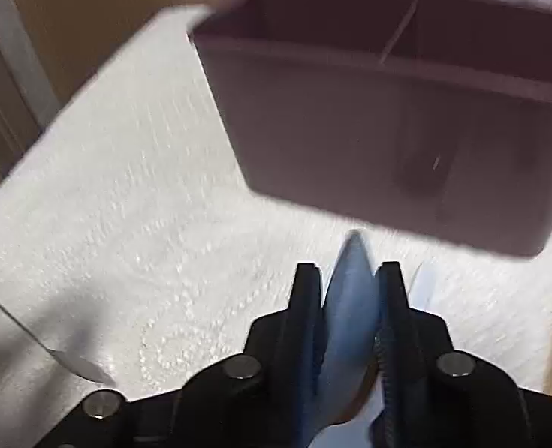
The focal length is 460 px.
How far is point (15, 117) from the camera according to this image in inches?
26.71

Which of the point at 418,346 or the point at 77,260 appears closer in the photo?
the point at 418,346

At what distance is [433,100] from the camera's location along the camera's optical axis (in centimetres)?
16.5

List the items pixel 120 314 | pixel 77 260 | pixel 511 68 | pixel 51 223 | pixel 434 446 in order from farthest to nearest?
pixel 51 223 → pixel 77 260 → pixel 120 314 → pixel 511 68 → pixel 434 446

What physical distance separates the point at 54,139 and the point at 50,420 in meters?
0.241

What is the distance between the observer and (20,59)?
656 millimetres

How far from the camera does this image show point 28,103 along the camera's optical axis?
27.54 inches

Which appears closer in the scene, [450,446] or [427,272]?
[450,446]

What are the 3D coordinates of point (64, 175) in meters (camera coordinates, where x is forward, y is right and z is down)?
(0.330, -0.165, -0.032)

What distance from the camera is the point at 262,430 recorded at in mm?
74

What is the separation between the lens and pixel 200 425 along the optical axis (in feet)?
0.229

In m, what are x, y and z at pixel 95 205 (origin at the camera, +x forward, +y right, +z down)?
(0.303, -0.125, -0.009)

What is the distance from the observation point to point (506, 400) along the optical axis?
0.219 feet

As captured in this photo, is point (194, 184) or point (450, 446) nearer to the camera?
point (450, 446)

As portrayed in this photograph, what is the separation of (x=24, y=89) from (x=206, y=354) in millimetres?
669

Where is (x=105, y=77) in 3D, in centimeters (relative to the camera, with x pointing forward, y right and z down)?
(41.0, -16.9, -13.4)

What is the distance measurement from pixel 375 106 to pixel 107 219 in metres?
0.194

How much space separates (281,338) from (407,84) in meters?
0.117

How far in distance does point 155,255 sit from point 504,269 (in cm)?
19.2

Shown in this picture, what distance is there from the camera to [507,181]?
18.0 centimetres

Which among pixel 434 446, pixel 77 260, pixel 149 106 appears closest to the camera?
pixel 434 446

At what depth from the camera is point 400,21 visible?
221 millimetres

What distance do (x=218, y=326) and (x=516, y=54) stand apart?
20.6 cm
